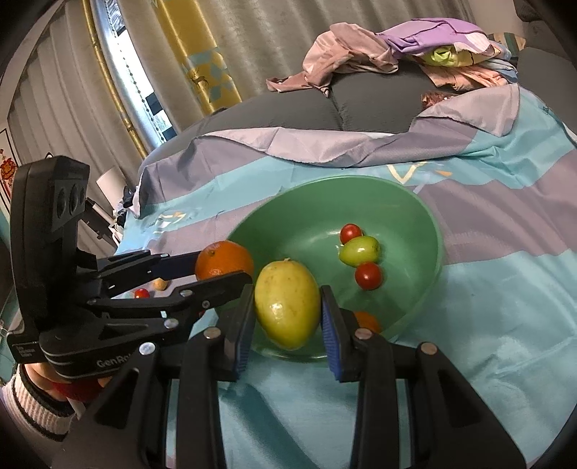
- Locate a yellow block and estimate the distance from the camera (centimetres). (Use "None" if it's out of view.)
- None
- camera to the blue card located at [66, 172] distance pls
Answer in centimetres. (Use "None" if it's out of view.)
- None
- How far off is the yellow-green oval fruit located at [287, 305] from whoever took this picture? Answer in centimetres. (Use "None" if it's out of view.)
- 9.4 cm, roughly.
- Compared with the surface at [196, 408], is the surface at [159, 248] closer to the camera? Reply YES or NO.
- NO.
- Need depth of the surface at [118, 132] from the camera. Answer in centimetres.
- That's 94.6 cm.
